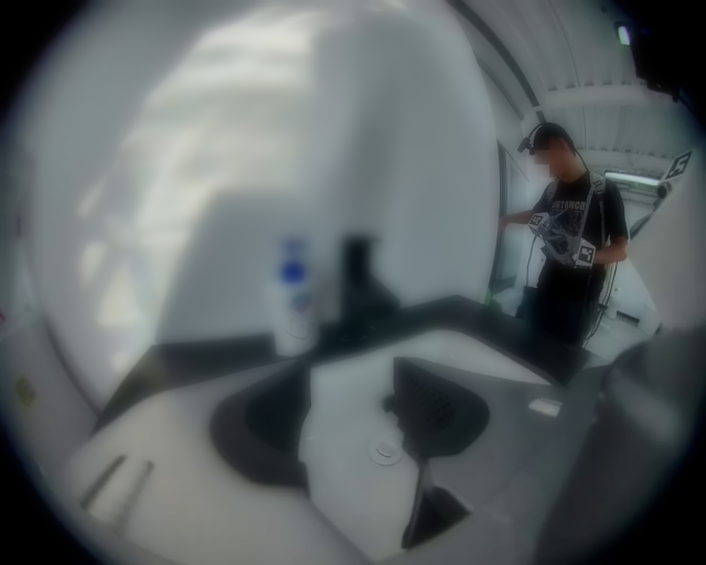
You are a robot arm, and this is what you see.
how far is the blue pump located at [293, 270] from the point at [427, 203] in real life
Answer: 34.9 centimetres
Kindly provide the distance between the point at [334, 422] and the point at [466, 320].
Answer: 36.1 centimetres
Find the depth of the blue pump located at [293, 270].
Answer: 21.4 centimetres
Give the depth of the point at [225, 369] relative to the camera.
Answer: 19.3 centimetres
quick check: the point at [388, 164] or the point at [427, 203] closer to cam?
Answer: The point at [388, 164]
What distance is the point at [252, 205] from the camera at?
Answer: 22.7 centimetres
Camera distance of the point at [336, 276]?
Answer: 31.8 centimetres
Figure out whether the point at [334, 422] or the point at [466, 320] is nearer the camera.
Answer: The point at [334, 422]
